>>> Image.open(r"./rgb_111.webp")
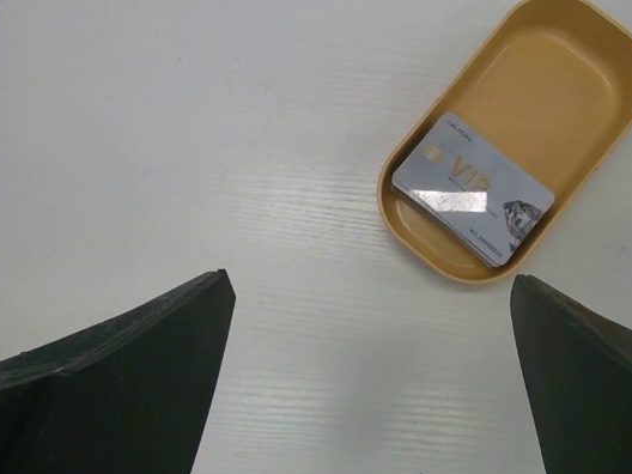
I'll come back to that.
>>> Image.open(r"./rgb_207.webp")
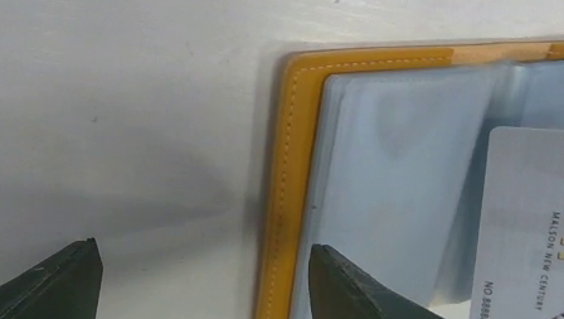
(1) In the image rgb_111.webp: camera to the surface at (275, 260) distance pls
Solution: 14.0 inches
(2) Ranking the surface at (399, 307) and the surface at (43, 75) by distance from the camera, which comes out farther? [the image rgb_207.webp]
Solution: the surface at (43, 75)
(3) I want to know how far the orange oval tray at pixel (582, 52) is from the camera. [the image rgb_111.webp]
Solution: 12.9 inches
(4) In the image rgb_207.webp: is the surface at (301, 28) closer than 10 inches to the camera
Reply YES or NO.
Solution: YES
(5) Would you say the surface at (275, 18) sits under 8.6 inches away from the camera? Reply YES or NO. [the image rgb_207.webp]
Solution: YES
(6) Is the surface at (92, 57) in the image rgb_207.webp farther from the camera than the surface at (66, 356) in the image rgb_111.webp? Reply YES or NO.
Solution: YES
